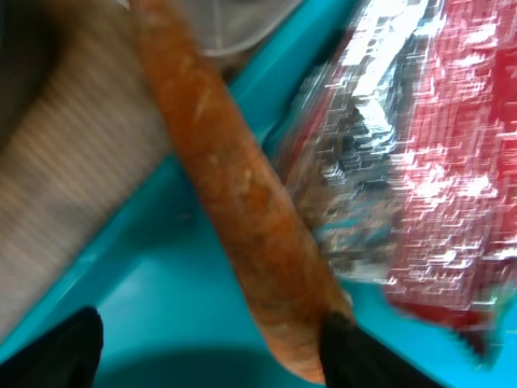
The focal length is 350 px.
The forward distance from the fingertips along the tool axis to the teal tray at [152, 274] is 28mm.
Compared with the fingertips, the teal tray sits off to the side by 20mm left.
